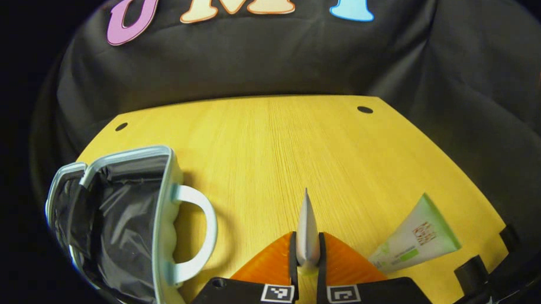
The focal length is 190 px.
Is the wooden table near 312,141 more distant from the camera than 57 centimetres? No.
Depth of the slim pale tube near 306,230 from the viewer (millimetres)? The depth is 103 millimetres.
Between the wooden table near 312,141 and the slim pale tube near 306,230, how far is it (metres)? I'd say 0.316 metres.
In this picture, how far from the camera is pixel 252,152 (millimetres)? Estimated at 377 millimetres.
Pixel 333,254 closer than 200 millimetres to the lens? Yes.
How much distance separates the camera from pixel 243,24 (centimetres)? Roughly 44.3 centimetres.
